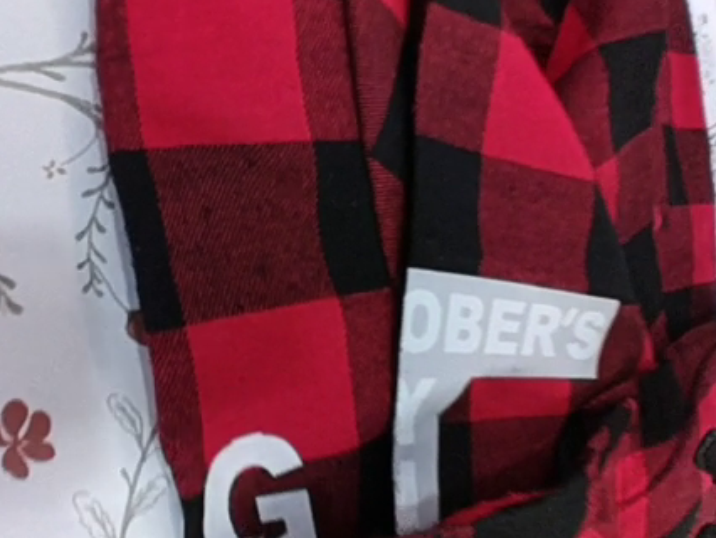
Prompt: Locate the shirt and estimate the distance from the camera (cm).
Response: x=239, y=94, 11.9 centimetres

